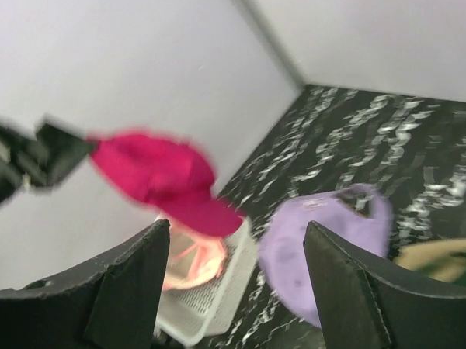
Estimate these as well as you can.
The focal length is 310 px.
Suppose a gust pushed the magenta brim at (211,218) leftward in the camera's view. Would that bring it nearer to the tan brim at (418,256) side to side?
[A] yes [B] no
-> B
To get rid of the lavender hat with a single half-width crop, which side should I cut away, right or left?
[A] left [B] right
-> B
If the tan brim at (418,256) were nudged slightly to the right in the image, would the gap between it and the magenta brim at (211,218) in the photo shrink?
[A] yes [B] no
-> B
Which side of centre, left or right, is the only one the lavender hat is absent from?
[A] left [B] right
-> A
A shout from the camera bounces off each object. Which of the magenta brim at (211,218) or the tan brim at (418,256) sends its echo back quicker?
[A] the magenta brim [B] the tan brim
-> B
